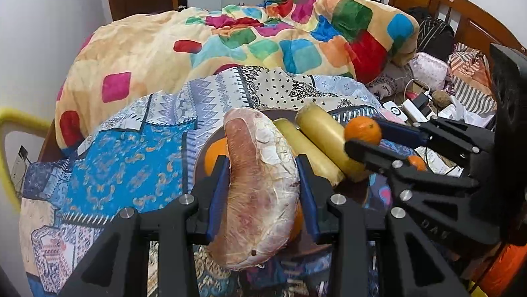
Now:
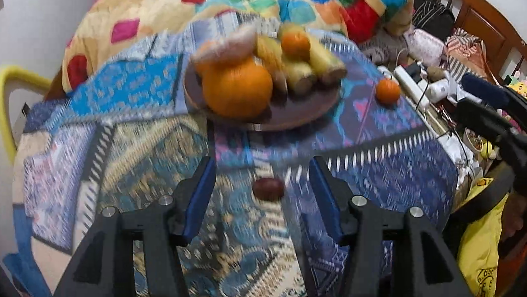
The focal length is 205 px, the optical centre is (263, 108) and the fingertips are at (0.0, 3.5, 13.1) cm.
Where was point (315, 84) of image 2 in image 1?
[342, 181]
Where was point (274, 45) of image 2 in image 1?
[292, 133]
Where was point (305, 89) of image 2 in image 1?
[332, 190]
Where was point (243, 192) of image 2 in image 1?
out of view
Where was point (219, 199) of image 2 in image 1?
out of view
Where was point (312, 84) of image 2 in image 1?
[339, 182]
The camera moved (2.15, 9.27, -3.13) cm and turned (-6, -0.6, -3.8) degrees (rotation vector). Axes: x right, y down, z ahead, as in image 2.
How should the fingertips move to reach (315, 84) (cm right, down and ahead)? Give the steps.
Match in image 1: (342, 181)
Lens distortion: too large to triangulate
Estimated depth ~ 24.7 cm
Right of the camera ~ 6.4 cm
Down from the camera ~ -3.0 cm
Offset = (right, down, depth) - fingertips = (6.4, -3.0, 24.7) - (0.0, 3.5, 13.1) = (6.4, -6.5, 11.6) cm
Would closing now pinch that exact spot? no
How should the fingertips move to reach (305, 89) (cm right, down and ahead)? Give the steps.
Match in image 1: (332, 190)
Lens distortion: too large to triangulate
Estimated depth ~ 23.4 cm
Right of the camera = (x - centre x) * depth / focal length = (305 - 263) * 23.4 / 205 = 4.8 cm
Down from the camera = (y - centre y) * depth / focal length = (89 - 108) * 23.4 / 205 = -2.2 cm
Offset = (right, down, depth) - fingertips = (4.8, -2.2, 23.4) - (0.0, 3.5, 13.1) = (4.8, -5.7, 10.3) cm
Would closing now pinch that exact spot? no
